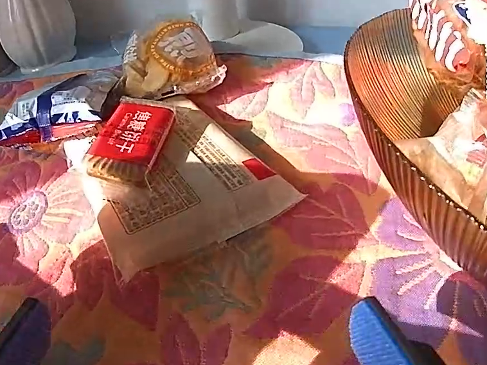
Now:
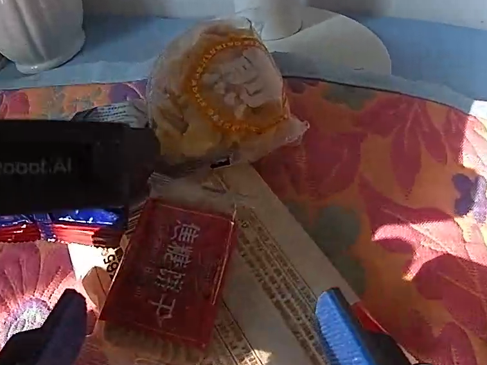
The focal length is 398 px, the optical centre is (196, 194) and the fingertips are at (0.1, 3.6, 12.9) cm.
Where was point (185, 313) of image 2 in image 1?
[138, 148]
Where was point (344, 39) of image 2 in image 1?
[270, 37]
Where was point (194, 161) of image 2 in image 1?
[151, 93]
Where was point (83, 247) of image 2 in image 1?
[74, 142]
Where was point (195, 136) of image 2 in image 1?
[152, 79]
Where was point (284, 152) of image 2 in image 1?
[214, 95]
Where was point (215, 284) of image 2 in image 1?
[159, 140]
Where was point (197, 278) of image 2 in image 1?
[148, 134]
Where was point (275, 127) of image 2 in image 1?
[205, 72]
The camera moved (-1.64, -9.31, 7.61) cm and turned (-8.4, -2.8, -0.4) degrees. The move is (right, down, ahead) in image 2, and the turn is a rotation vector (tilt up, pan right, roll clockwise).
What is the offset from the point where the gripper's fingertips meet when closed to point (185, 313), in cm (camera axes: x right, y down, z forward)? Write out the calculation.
Match in image 1: (138, 148)
Lens distortion: small
Corrected for the turn = (138, 148) rotated by (8.4, 2.8, 0.4) degrees = (157, 88)
Disparity in y = 88 − 313 = -225 px
Pixels from centre = 88 − 194 = -106 px
Depth = (focal length × move down − pixels from centre × move ahead) / disparity = (398 × (-9.31) − (-106) × 7.61) / (-225) = (-3705.38 − (-806.66)) / (-225) = -2898.72 / (-225) = 12.9 cm
Right of the camera = (x − centre x) × depth / focal length = (185 − 196) × 12.9 / 398 = -0.4 cm
Down from the camera = (y − centre y) × depth / focal length = (313 − 194) × 12.9 / 398 = 3.9 cm
Offset = (right, down, depth) − fingertips = (-0.4, 3.9, 12.9) − (0.1, 3.6, 12.9) = (-0.5, 0.3, 0.0) cm
Between the fingers? yes
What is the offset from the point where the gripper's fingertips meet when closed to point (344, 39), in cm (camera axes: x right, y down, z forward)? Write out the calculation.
Match in image 1: (270, 37)
Lens distortion: large, but it mostly cancels out here
Corrected for the turn = (270, 37) rotated by (8.4, 2.8, 0.4) degrees = (298, -37)
Disparity in y = -37 − 39 = -76 px
Pixels from centre = -37 − 194 = -231 px
Depth = (focal length × move down − pixels from centre × move ahead) / disparity = (398 × (-9.31) − (-231) × 7.61) / (-76) = (-3705.38 − (-1757.91)) / (-76) = -1947.47 / (-76) = 25.6 cm
Right of the camera ≈ 10.7 cm
Down from the camera ≈ -11.2 cm
Offset = (right, down, depth) − fingertips = (10.7, -11.2, 25.6) − (0.1, 3.6, 12.9) = (10.6, -14.8, 12.7) cm
Between the fingers? no
